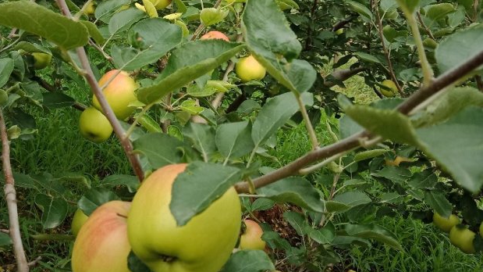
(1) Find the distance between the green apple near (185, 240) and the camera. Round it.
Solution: Around 0.45m.
